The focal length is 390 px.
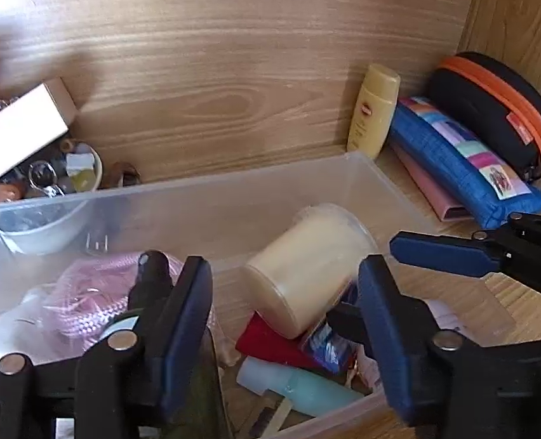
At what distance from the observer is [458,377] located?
6.9 cm

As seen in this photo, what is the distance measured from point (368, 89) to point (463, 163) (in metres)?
0.117

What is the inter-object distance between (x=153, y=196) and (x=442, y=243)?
0.163 metres

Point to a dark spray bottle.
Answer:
[186, 417]

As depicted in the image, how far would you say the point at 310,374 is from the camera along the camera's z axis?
20.9cm

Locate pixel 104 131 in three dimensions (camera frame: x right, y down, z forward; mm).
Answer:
(-141, -71, 302)

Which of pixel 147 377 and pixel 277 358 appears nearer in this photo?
pixel 147 377

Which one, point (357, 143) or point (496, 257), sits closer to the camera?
point (496, 257)

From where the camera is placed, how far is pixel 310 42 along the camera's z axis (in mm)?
332

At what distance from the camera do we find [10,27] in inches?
8.34

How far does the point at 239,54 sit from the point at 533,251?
10.62 inches

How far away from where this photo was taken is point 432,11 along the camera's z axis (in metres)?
0.357

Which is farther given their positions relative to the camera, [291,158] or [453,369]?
[291,158]

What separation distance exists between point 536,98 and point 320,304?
29.1cm

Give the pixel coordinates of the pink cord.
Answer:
[97,303]

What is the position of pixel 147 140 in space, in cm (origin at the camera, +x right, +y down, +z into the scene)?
(-10.9, -6.7, 32.7)

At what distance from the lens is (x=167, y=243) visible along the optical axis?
261mm

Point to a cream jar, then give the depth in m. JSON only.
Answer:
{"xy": [310, 265], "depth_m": 0.214}

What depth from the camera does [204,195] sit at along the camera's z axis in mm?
240

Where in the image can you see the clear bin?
(186, 202)

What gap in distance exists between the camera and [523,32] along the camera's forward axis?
318 mm
